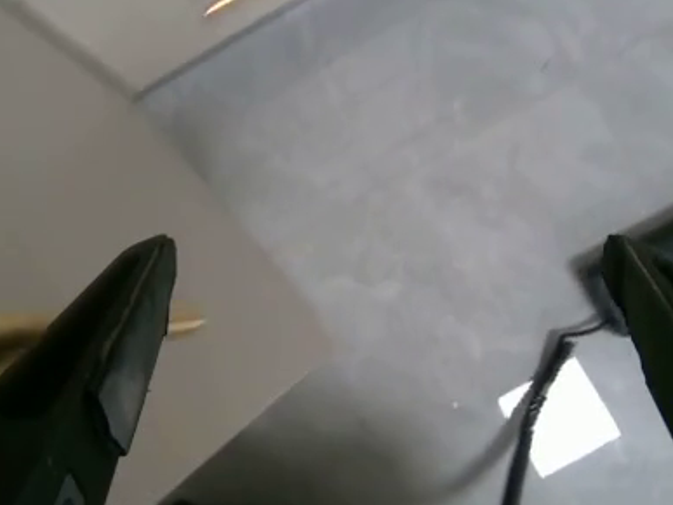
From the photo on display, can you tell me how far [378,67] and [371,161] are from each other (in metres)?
0.127

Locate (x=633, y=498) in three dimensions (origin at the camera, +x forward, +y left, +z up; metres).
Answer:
(0.747, -0.404, -0.334)

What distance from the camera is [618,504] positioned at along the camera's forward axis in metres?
0.748

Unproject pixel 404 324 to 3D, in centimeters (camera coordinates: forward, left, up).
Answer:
(76.0, -9.2, -9.8)

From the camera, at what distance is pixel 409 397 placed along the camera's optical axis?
761 millimetres

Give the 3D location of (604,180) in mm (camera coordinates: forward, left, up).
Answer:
(735, -352, 94)

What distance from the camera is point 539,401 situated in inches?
30.09

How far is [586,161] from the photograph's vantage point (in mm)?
734

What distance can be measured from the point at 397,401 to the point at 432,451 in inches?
3.37

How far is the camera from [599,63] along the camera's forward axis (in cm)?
72.8

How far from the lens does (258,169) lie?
0.782m

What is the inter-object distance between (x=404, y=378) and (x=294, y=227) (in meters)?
0.253

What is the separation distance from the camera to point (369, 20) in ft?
2.504

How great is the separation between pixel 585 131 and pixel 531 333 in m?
0.276

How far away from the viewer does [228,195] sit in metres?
0.787

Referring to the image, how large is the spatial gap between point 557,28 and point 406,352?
18.55 inches

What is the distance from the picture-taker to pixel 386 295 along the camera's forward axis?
2.496 ft

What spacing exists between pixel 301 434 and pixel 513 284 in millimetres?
351
